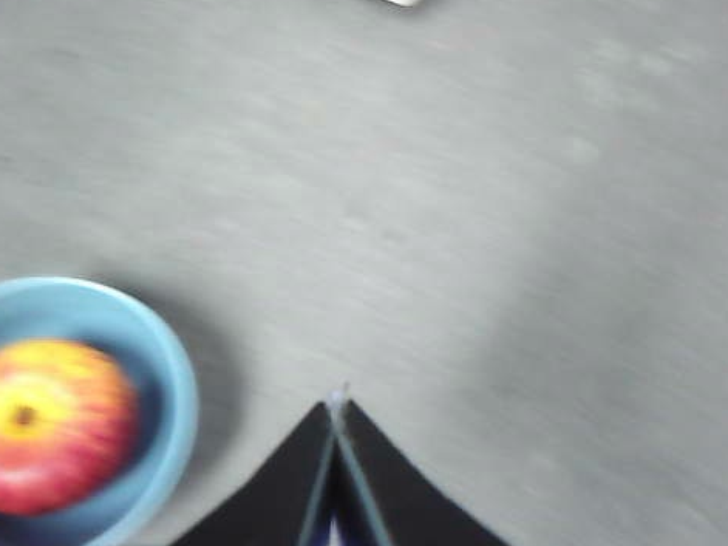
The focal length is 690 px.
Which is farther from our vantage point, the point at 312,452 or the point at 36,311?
the point at 36,311

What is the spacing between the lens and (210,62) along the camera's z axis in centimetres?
40.9

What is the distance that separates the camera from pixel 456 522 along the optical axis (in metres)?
0.09

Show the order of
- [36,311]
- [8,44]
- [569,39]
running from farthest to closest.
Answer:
[569,39] → [8,44] → [36,311]

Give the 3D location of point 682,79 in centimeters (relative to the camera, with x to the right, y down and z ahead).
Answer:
(20.2, -12.3, 45.4)

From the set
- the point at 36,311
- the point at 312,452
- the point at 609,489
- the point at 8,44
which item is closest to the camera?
the point at 312,452

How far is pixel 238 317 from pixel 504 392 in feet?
0.48

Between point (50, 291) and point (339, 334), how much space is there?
0.472 feet

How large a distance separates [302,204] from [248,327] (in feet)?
0.25

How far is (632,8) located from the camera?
1.532 ft

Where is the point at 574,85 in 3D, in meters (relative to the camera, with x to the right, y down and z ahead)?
(0.130, -0.116, 0.441)

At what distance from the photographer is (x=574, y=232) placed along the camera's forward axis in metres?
0.41

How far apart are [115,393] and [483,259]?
0.690 ft

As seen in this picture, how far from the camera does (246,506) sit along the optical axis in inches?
3.47

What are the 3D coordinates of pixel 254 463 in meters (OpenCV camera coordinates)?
(-0.055, 0.095, 0.346)

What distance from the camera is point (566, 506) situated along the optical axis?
360mm

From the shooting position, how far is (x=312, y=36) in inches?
16.73

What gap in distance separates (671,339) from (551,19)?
21.4 centimetres

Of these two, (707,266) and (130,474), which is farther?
(707,266)

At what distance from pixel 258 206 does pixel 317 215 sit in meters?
0.03

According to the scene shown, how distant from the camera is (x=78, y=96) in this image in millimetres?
389

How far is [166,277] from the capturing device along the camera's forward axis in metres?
0.37

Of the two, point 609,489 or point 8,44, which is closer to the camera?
point 609,489
